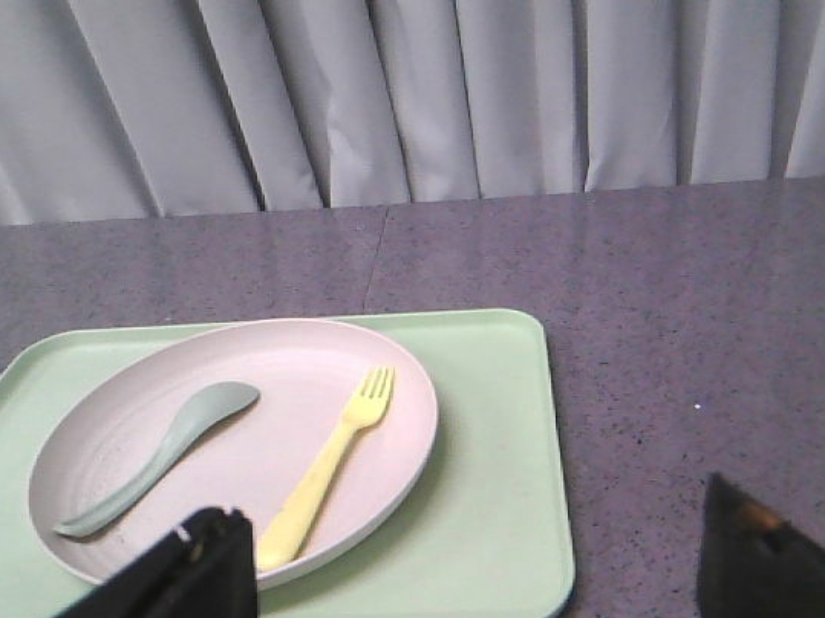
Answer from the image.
Q: What is the lateral distance, with direction, from the gripper tips to the plate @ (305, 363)?
1) left 4 inches 2) right 4 inches
A: 1
Q: how much further forward from the jaw tips to the plate
1) 7 inches 2) 3 inches 3) 15 inches
A: 3
